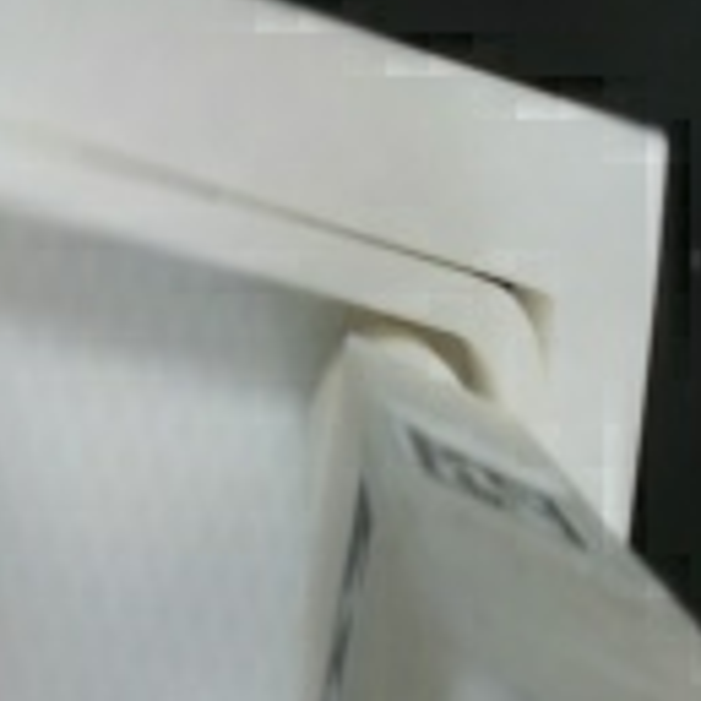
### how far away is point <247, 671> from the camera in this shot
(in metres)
0.184 metres

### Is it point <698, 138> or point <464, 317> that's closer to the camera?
Point <464, 317>

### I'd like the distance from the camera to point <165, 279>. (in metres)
0.178 metres

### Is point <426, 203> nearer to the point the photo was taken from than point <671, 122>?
Yep

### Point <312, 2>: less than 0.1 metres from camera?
Nope

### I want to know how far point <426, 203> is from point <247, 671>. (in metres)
0.070 metres

